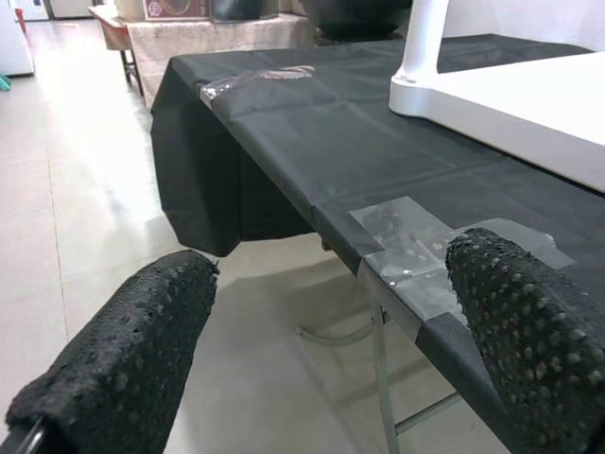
Question: What is the distance between the camera and the spot at 499,313?
Answer: About 0.078 m.

Question: what is distance of the spot at 129,397 to the camera
Answer: About 0.061 m.

Question: What's the depth to the spot at 320,173?
Answer: About 0.352 m.

Question: distance from camera to the spot at 458,360?
Answer: About 0.194 m.

Question: Does the spot at 136,348 or the spot at 487,359 sit farther from the camera?
Answer: The spot at 487,359.

Question: Let me know the depth of the spot at 396,289.
Answer: About 0.232 m.

Question: Distance, the spot at 136,348 to the spot at 487,359?
Answer: About 0.070 m.

